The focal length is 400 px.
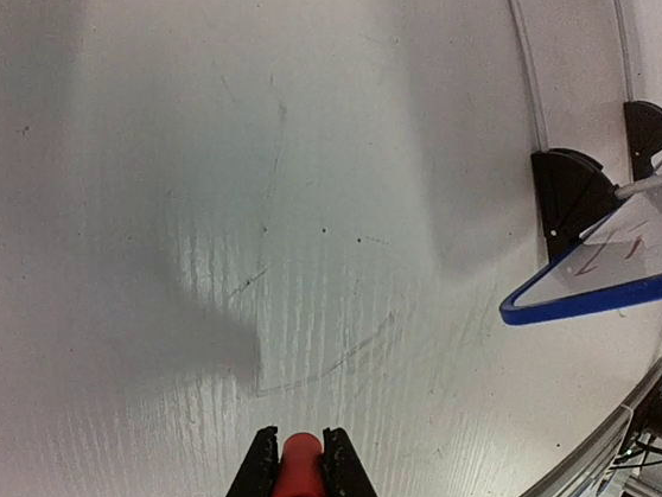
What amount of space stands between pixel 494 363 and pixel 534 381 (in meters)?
0.060

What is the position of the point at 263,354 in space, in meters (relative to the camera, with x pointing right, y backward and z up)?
(-0.021, -0.124, -0.033)

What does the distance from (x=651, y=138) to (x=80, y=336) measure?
0.356m

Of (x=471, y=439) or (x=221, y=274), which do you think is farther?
(x=471, y=439)

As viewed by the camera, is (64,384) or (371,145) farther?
(371,145)

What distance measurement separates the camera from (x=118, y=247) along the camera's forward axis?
0.095 meters

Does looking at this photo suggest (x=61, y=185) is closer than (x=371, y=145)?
Yes

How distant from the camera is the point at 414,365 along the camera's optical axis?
0.160 m

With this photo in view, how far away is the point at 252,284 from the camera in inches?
4.60

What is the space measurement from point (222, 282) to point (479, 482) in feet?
0.720

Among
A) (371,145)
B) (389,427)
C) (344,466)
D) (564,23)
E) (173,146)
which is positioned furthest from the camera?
(564,23)

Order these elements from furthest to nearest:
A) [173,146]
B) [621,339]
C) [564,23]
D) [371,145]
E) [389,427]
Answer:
[621,339] > [564,23] > [389,427] > [371,145] > [173,146]

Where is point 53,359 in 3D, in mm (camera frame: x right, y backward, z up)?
(-76, -90, -31)

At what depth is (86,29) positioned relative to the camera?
0.260 feet

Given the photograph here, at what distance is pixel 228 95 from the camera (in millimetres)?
103

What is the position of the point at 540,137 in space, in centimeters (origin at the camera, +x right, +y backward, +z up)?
(10.7, -18.1, 5.5)

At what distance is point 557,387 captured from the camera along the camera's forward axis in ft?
0.817

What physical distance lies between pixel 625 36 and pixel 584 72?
0.116 metres

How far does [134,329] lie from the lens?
3.98 inches

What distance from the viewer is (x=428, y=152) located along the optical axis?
5.62 inches

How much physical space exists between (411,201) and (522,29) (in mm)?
113

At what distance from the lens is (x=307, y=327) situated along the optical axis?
0.130 m

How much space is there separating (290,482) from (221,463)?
0.067 metres
